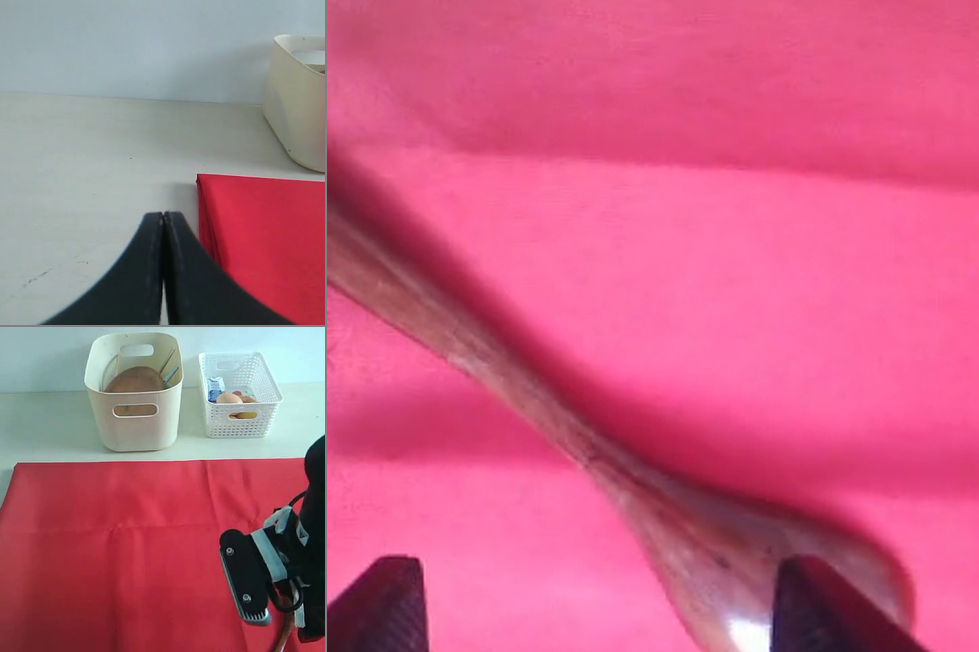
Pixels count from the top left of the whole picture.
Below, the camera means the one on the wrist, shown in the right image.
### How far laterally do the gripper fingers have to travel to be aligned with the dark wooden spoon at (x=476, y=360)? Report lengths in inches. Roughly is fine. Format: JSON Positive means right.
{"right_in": -1}

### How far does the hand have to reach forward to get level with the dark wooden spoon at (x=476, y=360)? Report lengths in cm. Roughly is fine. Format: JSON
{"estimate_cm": 5}

